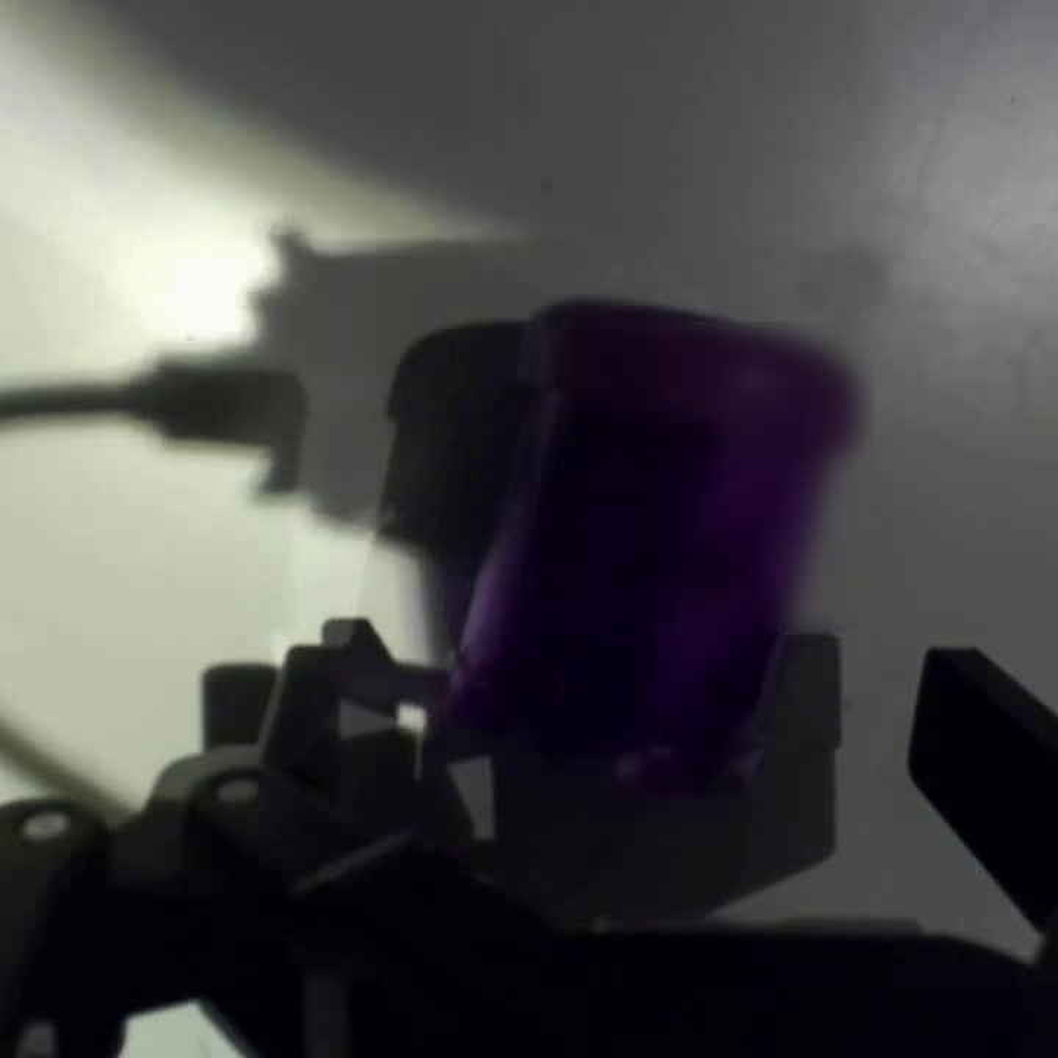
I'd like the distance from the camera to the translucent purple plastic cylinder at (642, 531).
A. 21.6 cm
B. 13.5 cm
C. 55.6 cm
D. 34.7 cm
B.
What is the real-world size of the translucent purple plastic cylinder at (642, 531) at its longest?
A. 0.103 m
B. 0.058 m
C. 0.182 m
B.
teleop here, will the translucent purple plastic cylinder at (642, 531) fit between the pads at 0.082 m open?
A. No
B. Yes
B.
